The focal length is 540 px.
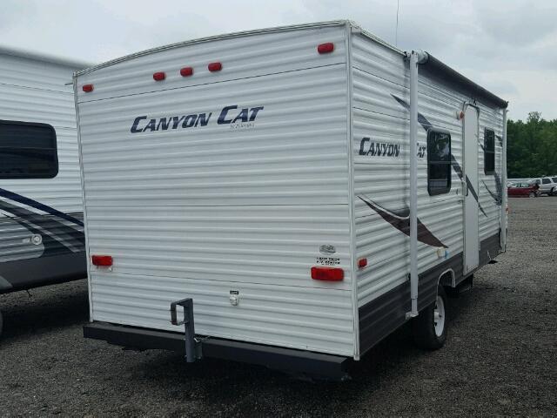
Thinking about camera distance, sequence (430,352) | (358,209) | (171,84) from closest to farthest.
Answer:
(358,209), (171,84), (430,352)

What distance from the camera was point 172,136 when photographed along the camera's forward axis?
4.38 meters

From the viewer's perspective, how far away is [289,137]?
3838 mm

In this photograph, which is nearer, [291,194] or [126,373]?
[291,194]

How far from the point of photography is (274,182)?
3.92 metres

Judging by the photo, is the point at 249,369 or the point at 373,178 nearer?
the point at 373,178

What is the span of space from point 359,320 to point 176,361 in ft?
7.70

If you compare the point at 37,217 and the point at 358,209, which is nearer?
the point at 358,209

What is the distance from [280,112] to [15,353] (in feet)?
13.4

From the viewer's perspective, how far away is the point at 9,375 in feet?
16.8

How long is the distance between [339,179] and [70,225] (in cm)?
418

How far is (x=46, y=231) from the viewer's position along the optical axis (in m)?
6.34

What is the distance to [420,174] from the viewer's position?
489cm

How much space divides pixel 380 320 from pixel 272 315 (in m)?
0.82

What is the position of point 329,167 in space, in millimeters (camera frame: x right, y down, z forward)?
(346, -281, 3691)

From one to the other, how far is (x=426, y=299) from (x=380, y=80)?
6.84ft

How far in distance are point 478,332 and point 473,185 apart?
5.61 feet

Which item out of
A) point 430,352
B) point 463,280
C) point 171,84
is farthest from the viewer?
point 463,280

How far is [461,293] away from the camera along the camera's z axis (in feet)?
25.0

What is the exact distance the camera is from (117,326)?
4.74m

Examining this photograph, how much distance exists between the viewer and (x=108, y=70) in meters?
4.69

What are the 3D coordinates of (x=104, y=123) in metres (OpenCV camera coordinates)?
(-1.51, -0.75, 4.73)

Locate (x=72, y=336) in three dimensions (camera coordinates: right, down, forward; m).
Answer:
(-2.40, 1.49, 6.33)
